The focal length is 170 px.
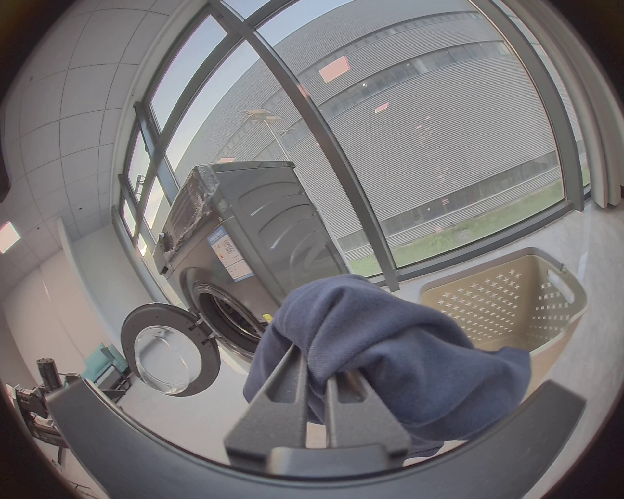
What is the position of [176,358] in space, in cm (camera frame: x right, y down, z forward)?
(-52.0, 42.3, 46.4)

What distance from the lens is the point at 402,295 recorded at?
0.862 metres

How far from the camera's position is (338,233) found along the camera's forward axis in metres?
1.047

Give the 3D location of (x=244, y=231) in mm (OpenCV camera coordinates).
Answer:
(-129, -34, 310)

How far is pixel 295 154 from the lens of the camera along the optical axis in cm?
91.0

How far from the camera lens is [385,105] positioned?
66.2cm

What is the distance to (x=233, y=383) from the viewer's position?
816 mm

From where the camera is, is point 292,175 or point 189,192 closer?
point 189,192

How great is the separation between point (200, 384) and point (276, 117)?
1.422m

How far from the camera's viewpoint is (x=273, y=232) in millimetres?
379

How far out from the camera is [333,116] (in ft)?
2.530

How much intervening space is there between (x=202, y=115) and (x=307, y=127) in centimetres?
95.1

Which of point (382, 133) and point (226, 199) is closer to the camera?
point (226, 199)

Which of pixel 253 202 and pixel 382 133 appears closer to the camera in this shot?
pixel 253 202

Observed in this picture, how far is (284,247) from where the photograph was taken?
1.290ft

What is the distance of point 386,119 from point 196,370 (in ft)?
4.857

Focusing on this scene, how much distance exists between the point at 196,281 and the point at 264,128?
96.0 cm

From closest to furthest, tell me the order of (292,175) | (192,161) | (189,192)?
(189,192) → (292,175) → (192,161)

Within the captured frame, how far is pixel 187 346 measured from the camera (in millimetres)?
516

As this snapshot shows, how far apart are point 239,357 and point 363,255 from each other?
0.883 meters

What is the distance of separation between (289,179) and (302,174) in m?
0.486

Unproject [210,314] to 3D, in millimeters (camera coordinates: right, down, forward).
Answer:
(-394, 257, 571)

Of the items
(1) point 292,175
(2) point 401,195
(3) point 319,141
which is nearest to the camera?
(1) point 292,175
